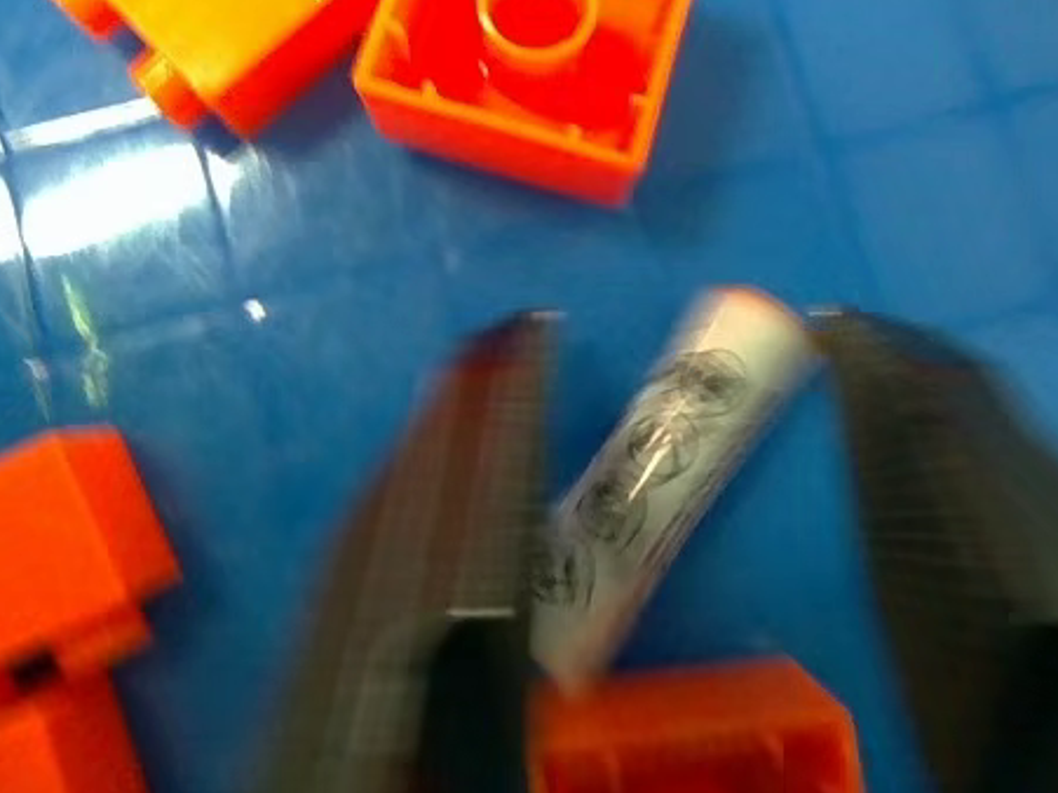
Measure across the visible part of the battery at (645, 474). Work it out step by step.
Actual size: about 1.4 cm
Endpoints: (603, 445), (703, 515)
Apparent size = sqrt((703 - 603)^2 + (515 - 445)^2) = 122 px
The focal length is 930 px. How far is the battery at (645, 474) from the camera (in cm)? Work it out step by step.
Distance from the camera = focal length * actual size / apparent size = 930 * 1.4 / 122 = 10.7 cm
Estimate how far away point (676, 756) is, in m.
0.094
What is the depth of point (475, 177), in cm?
12.3
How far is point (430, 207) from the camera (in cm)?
12.2
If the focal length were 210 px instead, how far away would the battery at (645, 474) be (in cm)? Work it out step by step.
Distance from the camera = focal length * actual size / apparent size = 210 * 1.4 / 122 = 2.4 cm
